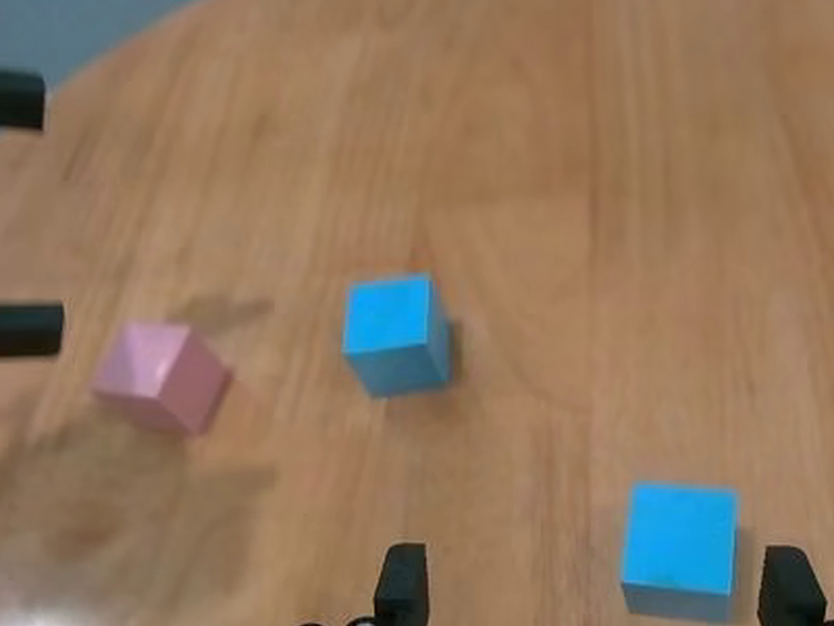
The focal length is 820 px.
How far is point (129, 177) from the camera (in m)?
0.41
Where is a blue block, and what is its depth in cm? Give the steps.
Pixel: (681, 550)
Opposite edges: (675, 618), (684, 485)
Apparent size = sqrt((684 - 675)^2 + (618 - 485)^2) = 133 px
Physical size: about 3.9 cm
Distance = focal length * physical size / apparent size = 820 * 3.9 / 133 = 24.0 cm
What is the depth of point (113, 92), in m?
0.45
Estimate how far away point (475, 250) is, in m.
0.34
